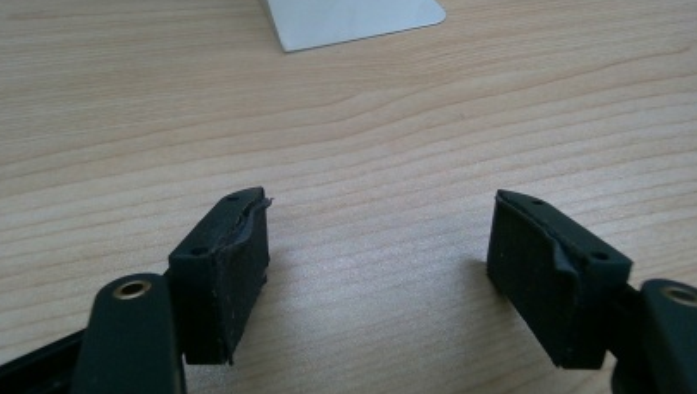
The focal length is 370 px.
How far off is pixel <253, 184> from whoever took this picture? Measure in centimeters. 12.3
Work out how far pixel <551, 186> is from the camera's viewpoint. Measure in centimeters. 12.5
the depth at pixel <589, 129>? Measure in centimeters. 14.0
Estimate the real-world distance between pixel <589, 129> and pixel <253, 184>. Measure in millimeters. 125
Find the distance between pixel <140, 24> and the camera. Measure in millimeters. 176
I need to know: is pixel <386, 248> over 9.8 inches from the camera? no
